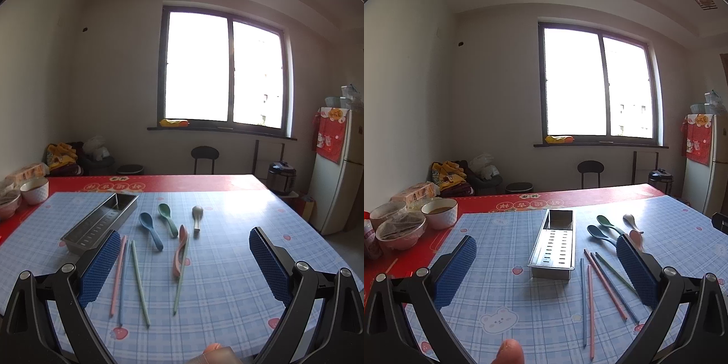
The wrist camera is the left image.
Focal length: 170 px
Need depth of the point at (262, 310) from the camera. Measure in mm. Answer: 218 millimetres.
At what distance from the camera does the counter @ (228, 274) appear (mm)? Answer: About 311 millimetres from the camera.
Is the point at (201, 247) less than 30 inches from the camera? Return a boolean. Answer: true
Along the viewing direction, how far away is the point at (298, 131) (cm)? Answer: Approximately 156 centimetres.
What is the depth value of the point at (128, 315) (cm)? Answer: That's 21 centimetres.
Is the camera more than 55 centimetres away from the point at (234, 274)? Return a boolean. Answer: false
